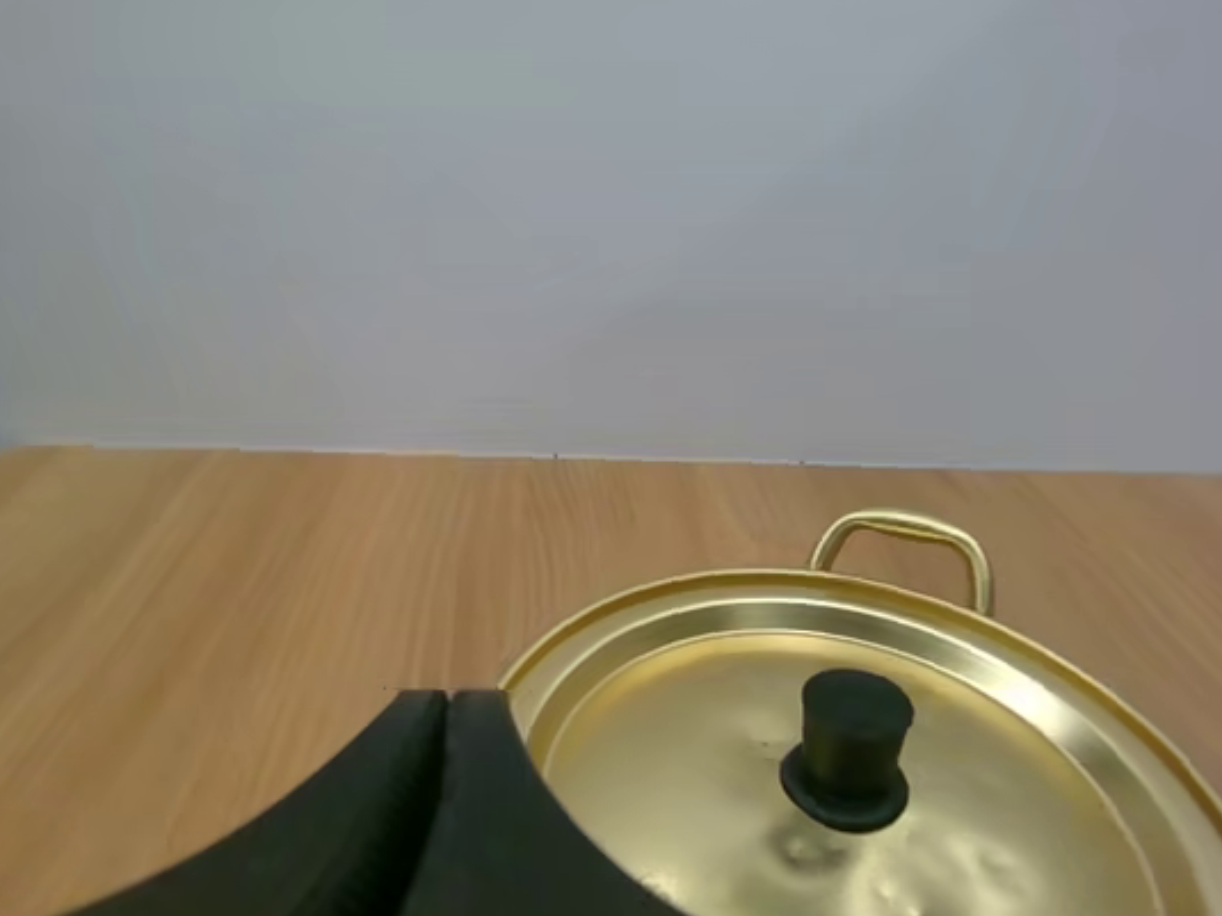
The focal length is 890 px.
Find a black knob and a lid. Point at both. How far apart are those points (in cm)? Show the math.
Black knob: pixel (843, 780), depth ≈ 19.8 cm
Lid: pixel (955, 850), depth ≈ 19.8 cm
Offset across the image ≈ 3.0 cm
Depth offset = 19.8 - 19.8 = 0.0 cm
Distance = √(offset across the image² + depth offset²) = √(3.0² + 0.0²) = 3.0 cm
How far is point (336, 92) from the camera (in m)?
0.411
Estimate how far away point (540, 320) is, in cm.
46.8
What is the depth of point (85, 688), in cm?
33.6
